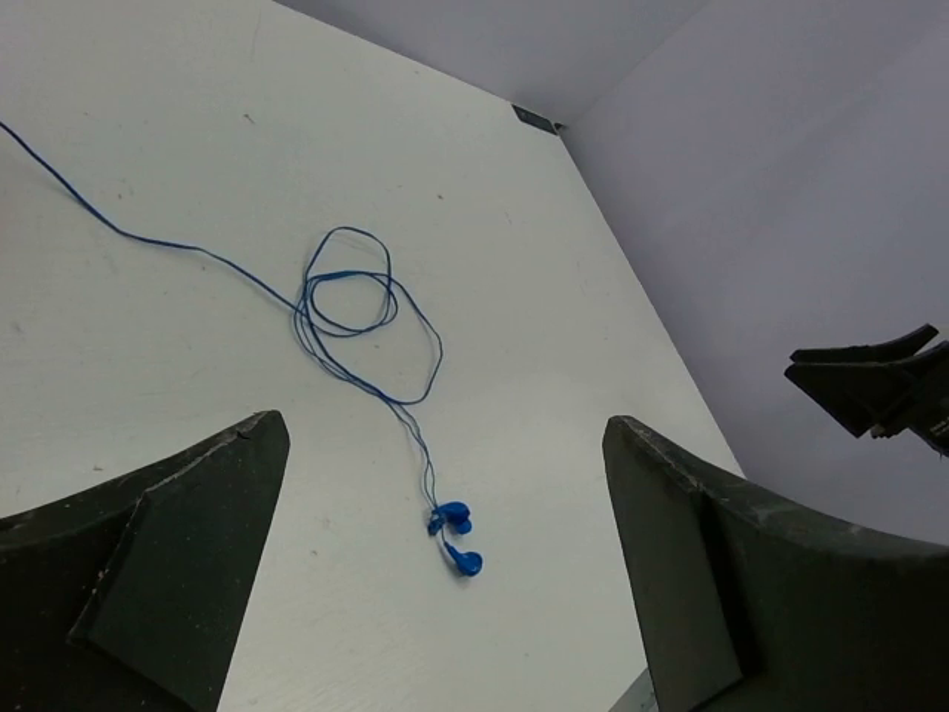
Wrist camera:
> Along the gripper's pointing direction, how far is the fingertip plane from the coil at (304, 307), in centimeters? Number only.
21.2
> Along the gripper's forward direction, how far do the fingertips have left to the buds at (469, 564), in centimeters? Number only.
6.2
> Determine the left-right offset of the coil at (304, 307) from the fingertips. Report lengths in centimeters. Number only. Positive means left.
11.0
> How far laterally do the gripper fingers have to travel to be aligned with the buds at (469, 564), in centimeters? Number only. Use signs: + is left.
-0.9
